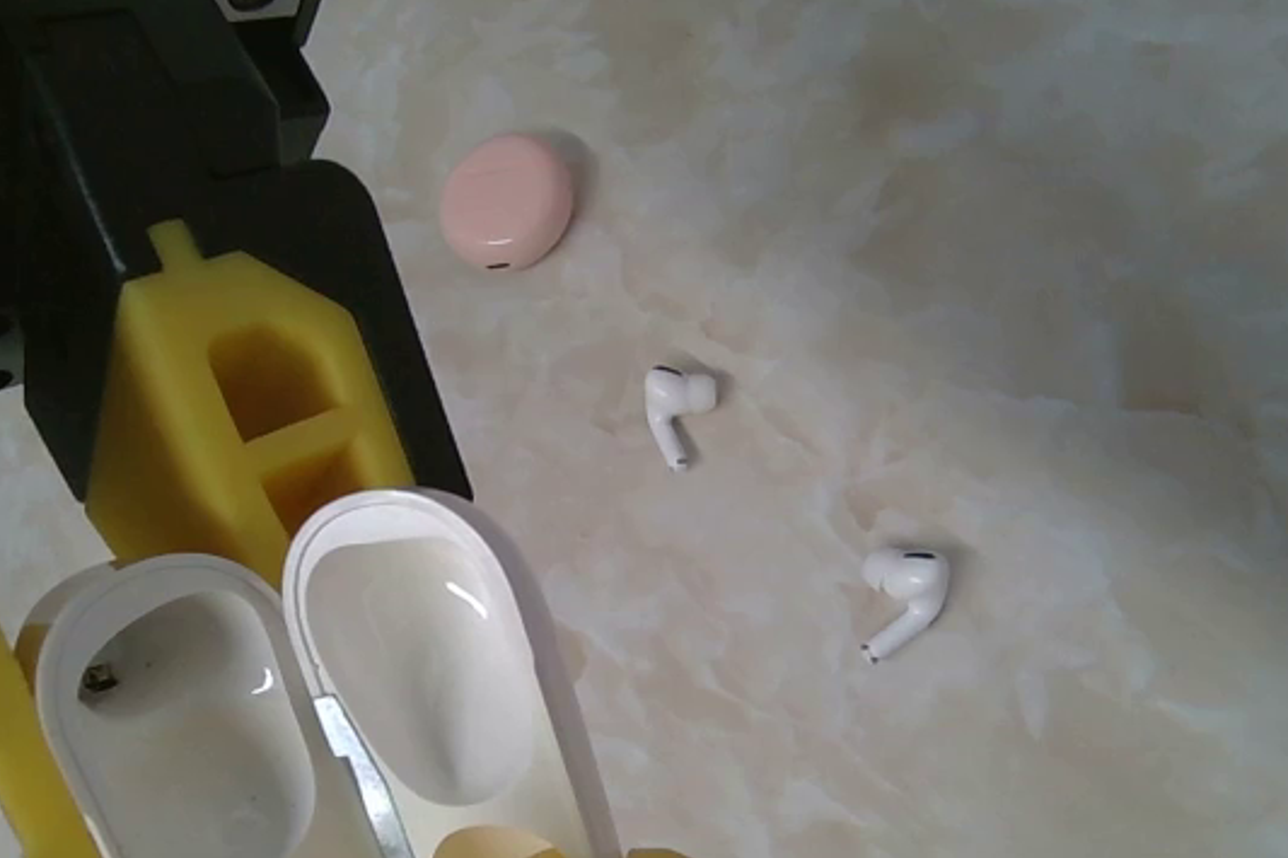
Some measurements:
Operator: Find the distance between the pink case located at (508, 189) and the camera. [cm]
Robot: 32.3 cm
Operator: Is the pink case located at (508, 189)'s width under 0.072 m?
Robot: Yes
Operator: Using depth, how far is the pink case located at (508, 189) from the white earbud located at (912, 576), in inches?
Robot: 7.4 in
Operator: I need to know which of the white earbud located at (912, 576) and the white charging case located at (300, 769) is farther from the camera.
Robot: The white earbud
